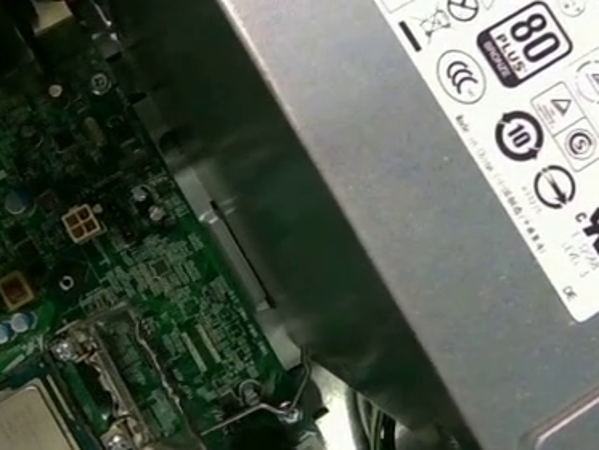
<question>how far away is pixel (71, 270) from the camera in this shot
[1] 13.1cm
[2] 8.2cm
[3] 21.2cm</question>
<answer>3</answer>
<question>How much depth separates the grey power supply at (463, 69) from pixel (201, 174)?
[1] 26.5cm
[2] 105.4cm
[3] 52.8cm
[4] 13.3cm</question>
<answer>4</answer>
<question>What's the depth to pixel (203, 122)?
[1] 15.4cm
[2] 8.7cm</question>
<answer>1</answer>
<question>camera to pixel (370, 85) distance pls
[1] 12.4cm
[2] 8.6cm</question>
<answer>2</answer>
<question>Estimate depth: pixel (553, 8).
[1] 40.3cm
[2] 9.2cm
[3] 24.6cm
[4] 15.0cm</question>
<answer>2</answer>
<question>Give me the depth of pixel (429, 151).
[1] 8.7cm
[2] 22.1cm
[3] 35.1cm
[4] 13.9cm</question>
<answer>1</answer>
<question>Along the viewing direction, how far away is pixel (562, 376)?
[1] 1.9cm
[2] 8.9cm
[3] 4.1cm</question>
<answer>2</answer>
